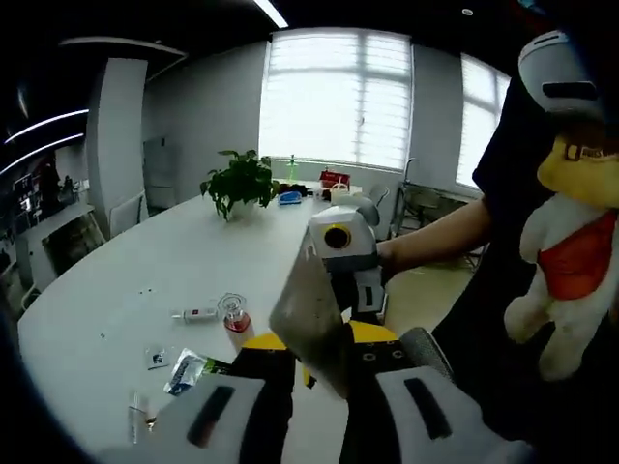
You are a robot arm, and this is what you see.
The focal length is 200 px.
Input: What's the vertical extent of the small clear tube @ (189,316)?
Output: 3.2 centimeters.
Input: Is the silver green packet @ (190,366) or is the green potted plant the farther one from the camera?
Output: The green potted plant.
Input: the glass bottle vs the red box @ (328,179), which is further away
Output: The red box.
